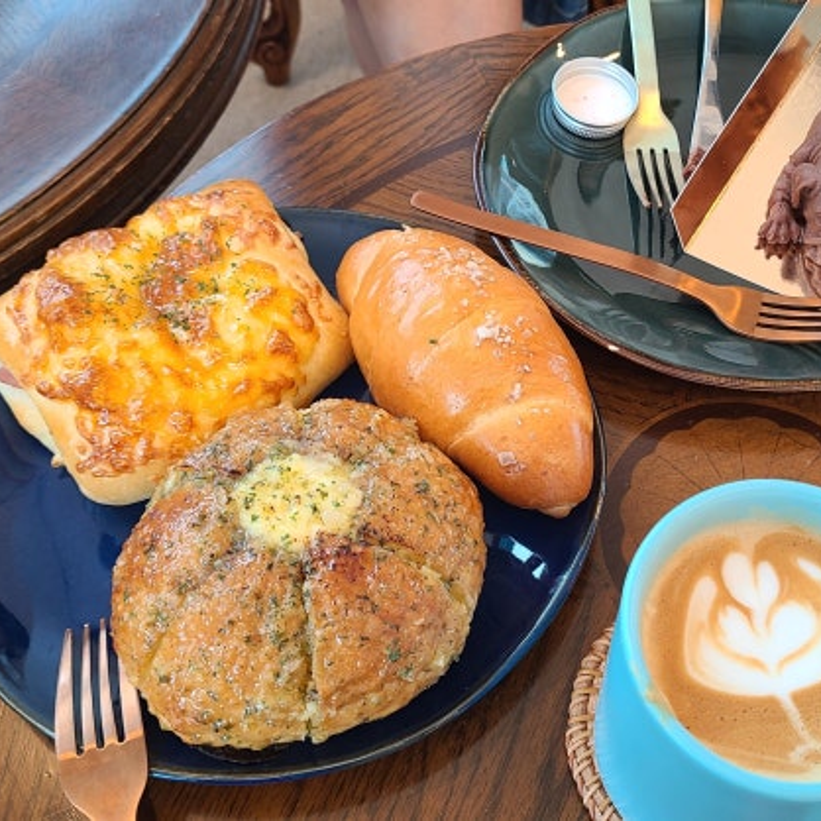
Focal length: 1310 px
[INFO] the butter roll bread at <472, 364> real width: 6.5cm
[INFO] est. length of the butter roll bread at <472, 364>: 12.5cm
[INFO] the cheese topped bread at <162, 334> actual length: 12.1cm
